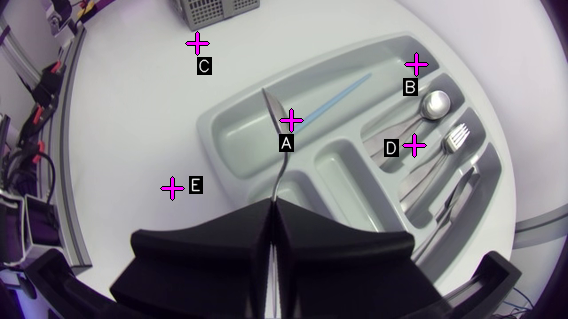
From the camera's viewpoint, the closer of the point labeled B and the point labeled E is the point labeled E.
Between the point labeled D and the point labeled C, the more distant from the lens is the point labeled C.
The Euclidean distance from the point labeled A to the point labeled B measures 9.7 inches.
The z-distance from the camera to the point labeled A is 9.0 inches.
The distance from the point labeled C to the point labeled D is 14.1 inches.
